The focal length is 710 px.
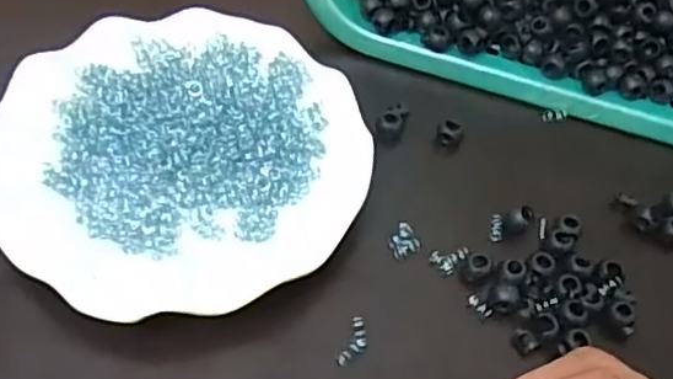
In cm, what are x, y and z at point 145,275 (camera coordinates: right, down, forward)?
(-8.7, 3.9, 33.5)

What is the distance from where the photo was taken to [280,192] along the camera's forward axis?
36.9cm

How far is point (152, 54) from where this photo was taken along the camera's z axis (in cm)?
40.6

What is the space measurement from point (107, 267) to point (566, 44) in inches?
11.63

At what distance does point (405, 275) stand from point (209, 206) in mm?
105

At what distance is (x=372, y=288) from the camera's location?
1.154ft

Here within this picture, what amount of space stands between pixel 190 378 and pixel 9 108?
0.166 meters

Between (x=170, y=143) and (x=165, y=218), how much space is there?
0.040 meters

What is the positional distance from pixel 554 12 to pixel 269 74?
0.179m

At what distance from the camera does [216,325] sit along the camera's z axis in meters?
0.333

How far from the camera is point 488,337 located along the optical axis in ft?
1.133

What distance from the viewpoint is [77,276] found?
0.328 metres

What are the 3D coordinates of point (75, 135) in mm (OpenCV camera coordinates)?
(-131, -27, 374)

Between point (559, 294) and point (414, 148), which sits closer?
point (559, 294)

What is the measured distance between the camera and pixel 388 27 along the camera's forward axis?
1.408 feet

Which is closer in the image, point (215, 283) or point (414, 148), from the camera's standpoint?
point (215, 283)

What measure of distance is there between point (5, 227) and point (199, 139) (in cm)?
9.8

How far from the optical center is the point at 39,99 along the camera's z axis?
0.380 meters

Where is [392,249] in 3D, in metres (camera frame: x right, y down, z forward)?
(0.029, 0.031, 0.367)

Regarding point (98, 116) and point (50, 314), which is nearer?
point (50, 314)

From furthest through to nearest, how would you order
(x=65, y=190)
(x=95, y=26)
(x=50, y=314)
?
(x=95, y=26)
(x=65, y=190)
(x=50, y=314)

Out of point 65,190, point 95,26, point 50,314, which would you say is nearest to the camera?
point 50,314

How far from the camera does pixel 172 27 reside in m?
0.415
